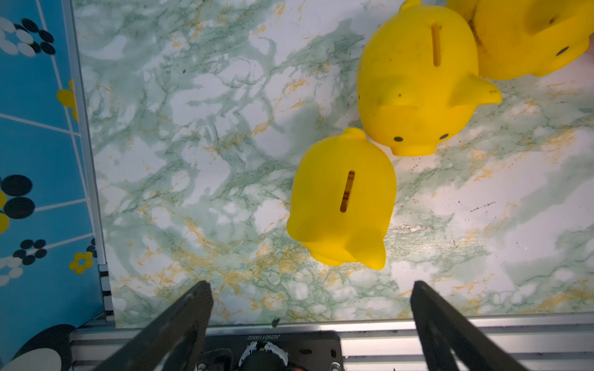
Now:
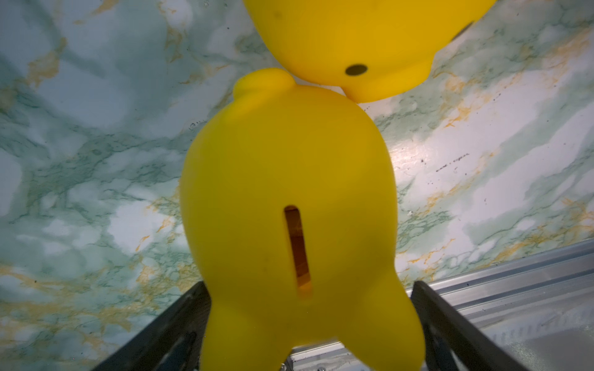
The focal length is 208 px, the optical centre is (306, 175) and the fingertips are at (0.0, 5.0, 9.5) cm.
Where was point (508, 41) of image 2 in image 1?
[512, 133]
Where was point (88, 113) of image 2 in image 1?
[270, 149]
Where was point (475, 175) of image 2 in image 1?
[504, 220]
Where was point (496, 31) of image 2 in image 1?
[502, 127]
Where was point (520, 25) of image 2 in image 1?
[518, 125]
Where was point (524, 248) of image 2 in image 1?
[570, 301]
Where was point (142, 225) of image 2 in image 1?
[273, 215]
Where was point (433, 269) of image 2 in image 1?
[477, 301]
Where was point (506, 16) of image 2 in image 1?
[507, 120]
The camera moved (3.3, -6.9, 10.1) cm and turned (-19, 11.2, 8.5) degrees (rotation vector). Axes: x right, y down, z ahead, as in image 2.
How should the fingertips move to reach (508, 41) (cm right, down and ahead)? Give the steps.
Match in image 1: (512, 133)
Lens distortion: small
Without the rotation = (512, 133) rotated by (19, -11.2, -8.5) degrees = (453, 39)
Parallax in x = 453 − 508 = -55 px
Pixels from centre = 453 − 306 = 147 px
Depth = (focal length × move right − pixels from centre × move ahead) / parallax = (208 × 3.3 − 147 × 10.1) / (-55) = (686.4 − 1484.7) / (-55) = -798.3 / (-55) = 14.5 cm
Right of the camera ≈ 14.1 cm
Down from the camera ≈ -8.8 cm
From the fingertips = (right, down, depth) − fingertips = (14.1, -8.8, 14.5) − (0.0, 5.0, 9.5) = (14.1, -13.8, 5.0) cm
Between the fingers? no
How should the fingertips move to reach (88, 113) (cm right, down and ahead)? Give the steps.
Match in image 1: (270, 149)
Lens distortion: small
Without the rotation = (270, 149) rotated by (19, -11.2, -8.5) degrees = (210, 79)
Parallax in x = 210 − 88 = 122 px
Pixels from centre = 210 − 306 = -96 px
Depth = (focal length × move right − pixels from centre × move ahead) / parallax = (208 × 3.3 − (-96) × 10.1) / 122 = (686.4 − (-969.6)) / 122 = 1656 / 122 = 13.6 cm
Right of the camera ≈ -14.3 cm
Down from the camera ≈ -3.7 cm
From the fingertips = (right, down, depth) − fingertips = (-14.3, -3.7, 13.6) − (0.0, 5.0, 9.5) = (-14.3, -8.7, 4.1) cm
Between the fingers? no
